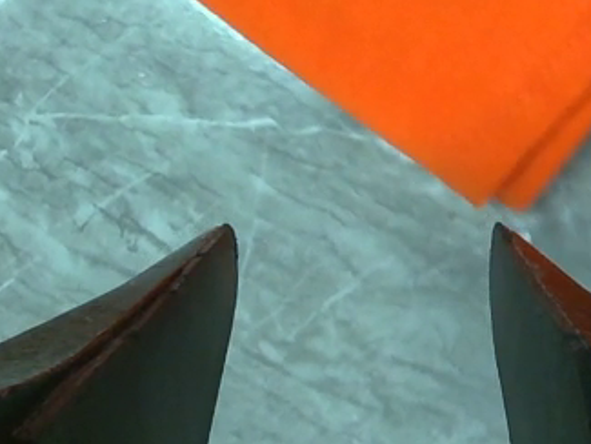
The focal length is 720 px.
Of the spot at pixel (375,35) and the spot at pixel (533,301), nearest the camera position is the spot at pixel (533,301).
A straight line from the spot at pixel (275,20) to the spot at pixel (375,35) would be 3 cm long.
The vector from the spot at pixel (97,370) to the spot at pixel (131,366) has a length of 1 cm.
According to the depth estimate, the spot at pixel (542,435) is 10 cm from the camera.
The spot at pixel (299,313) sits 24 cm from the camera.
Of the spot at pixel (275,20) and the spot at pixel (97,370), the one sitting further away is the spot at pixel (275,20).
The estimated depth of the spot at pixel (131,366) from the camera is 9 cm.
